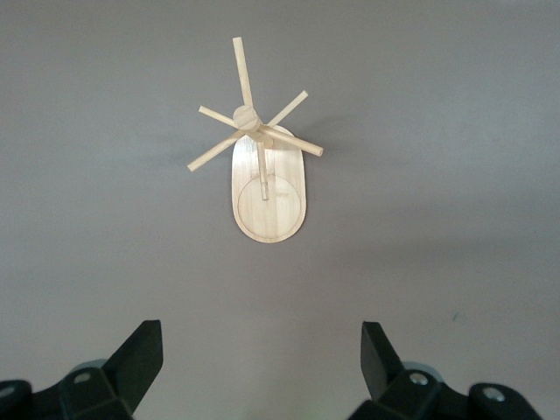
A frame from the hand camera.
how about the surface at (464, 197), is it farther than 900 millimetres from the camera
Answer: No.
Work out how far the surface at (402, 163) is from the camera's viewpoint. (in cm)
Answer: Around 63.1 centimetres.
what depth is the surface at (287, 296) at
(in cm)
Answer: Around 67.0 centimetres.
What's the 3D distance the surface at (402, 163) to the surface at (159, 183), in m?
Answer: Around 0.461 metres.
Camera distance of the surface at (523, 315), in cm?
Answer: Around 66.1 centimetres.
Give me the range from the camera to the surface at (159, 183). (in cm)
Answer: Around 64.8 centimetres.
